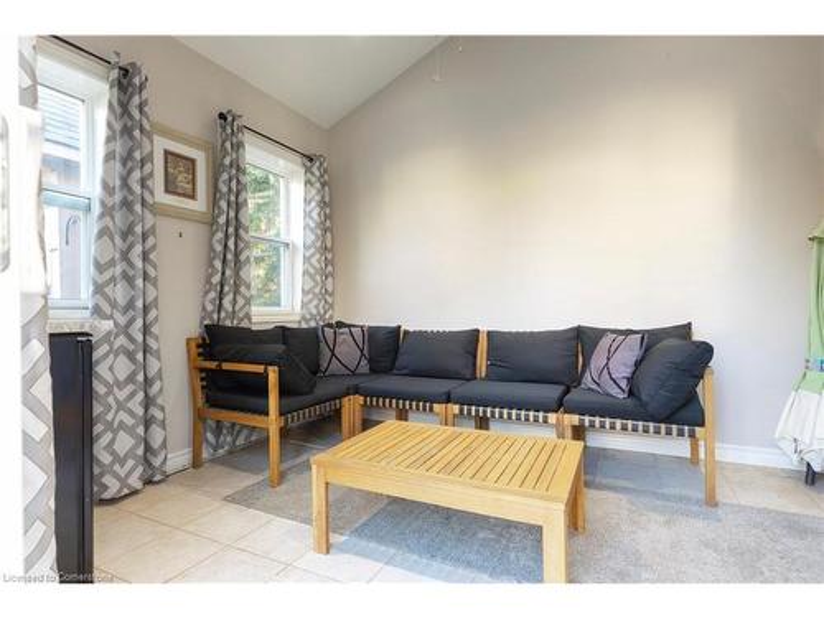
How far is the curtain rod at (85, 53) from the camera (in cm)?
209.2
